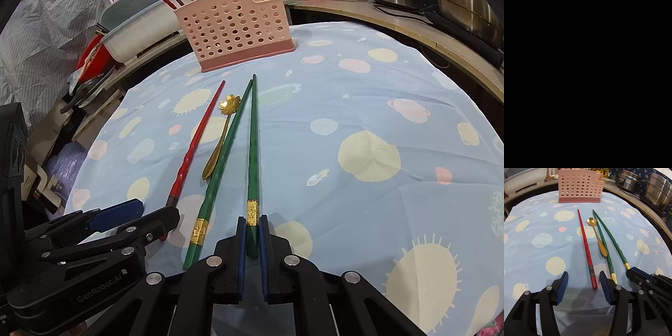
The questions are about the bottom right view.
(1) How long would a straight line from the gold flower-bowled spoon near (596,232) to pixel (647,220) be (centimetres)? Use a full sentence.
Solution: Taking depth into account, the gold flower-bowled spoon near (596,232) and pixel (647,220) are 34.2 centimetres apart.
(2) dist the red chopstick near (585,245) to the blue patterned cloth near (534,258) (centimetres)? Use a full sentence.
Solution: The 3D distance between the red chopstick near (585,245) and the blue patterned cloth near (534,258) comes to 10.7 centimetres.
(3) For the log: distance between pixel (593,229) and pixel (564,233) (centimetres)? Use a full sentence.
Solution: In the real scene, pixel (593,229) and pixel (564,233) are separated by 7.3 centimetres, point to point.
